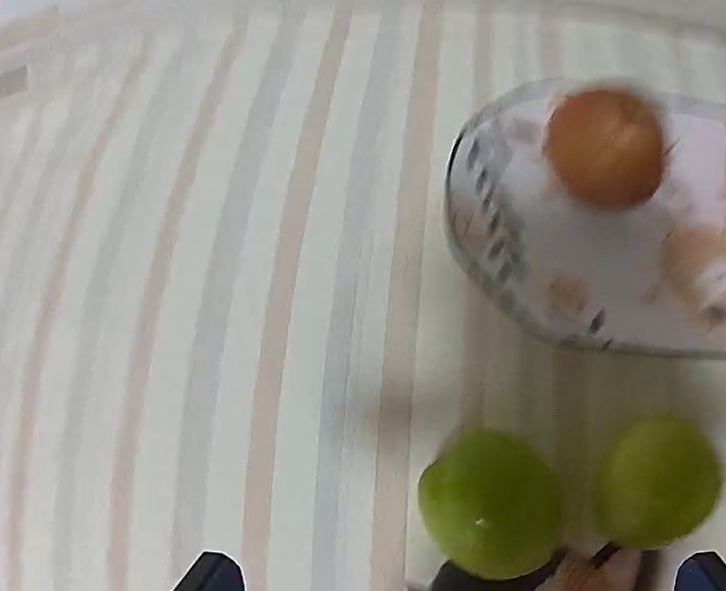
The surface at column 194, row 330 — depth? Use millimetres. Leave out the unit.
288

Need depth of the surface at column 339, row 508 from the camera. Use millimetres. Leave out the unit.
240

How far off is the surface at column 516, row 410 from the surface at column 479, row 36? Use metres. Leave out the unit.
0.253

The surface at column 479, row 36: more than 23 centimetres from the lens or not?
Yes

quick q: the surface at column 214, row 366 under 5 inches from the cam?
No

